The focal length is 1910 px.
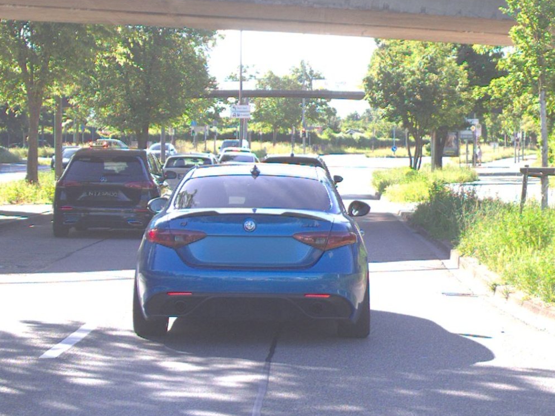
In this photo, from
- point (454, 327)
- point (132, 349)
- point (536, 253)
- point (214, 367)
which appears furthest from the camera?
point (536, 253)

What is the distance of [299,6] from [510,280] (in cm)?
2039

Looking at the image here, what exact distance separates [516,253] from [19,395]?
11615mm

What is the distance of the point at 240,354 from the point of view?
14.3m

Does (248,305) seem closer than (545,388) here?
No

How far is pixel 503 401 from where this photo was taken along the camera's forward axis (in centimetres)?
1172

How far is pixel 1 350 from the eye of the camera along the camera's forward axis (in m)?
14.2

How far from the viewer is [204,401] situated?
37.8ft

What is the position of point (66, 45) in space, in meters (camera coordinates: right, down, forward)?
(-6.09, -4.68, 55.25)

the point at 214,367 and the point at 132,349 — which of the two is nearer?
the point at 214,367

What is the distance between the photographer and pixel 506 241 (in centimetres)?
2368

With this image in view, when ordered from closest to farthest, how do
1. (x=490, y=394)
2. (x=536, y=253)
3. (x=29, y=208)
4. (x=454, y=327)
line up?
(x=490, y=394), (x=454, y=327), (x=536, y=253), (x=29, y=208)

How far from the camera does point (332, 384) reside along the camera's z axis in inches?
496

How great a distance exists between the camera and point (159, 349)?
14.6 metres

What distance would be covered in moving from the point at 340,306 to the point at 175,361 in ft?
4.23

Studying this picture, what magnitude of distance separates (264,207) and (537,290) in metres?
6.37

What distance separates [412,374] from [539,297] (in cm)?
632

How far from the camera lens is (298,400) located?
1166 cm

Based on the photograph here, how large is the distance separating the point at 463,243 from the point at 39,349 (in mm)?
16098

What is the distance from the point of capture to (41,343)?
48.4 feet

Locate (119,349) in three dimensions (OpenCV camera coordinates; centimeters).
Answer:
(-120, 106, 1448)

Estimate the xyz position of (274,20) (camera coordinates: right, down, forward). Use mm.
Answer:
(-72, -4481, 45898)
